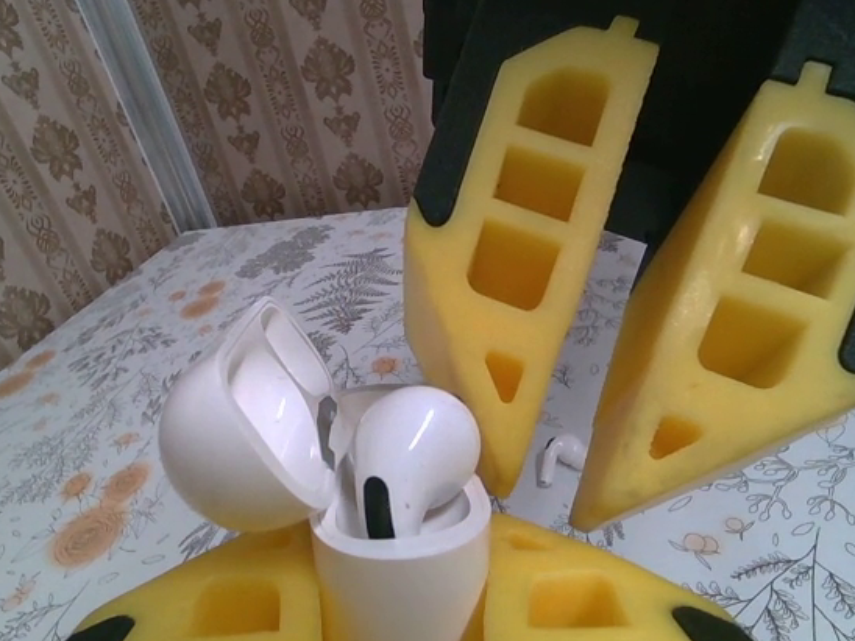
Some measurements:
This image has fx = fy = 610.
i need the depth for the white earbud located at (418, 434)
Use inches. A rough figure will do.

~3in

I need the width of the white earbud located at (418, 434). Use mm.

~15mm

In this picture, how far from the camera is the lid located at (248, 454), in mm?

~61mm

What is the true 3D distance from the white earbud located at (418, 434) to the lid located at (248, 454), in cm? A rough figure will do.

~2cm

